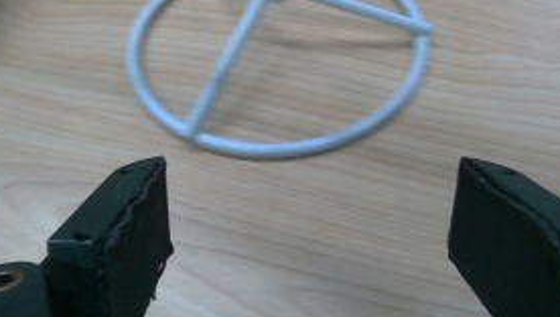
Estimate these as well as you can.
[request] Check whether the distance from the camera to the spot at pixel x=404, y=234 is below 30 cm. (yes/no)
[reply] yes
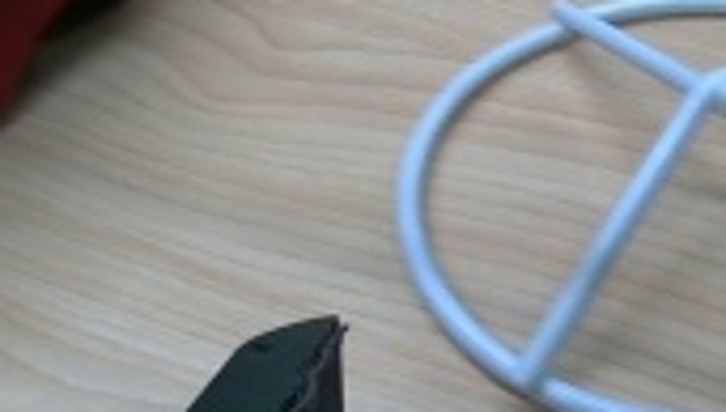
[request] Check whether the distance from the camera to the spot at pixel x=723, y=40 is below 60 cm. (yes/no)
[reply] yes
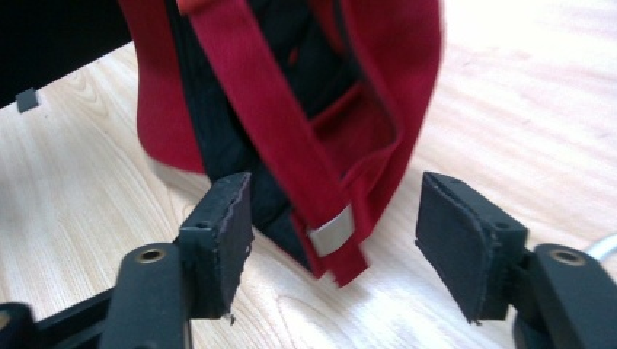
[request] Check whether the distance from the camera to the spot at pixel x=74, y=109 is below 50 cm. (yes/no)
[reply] yes
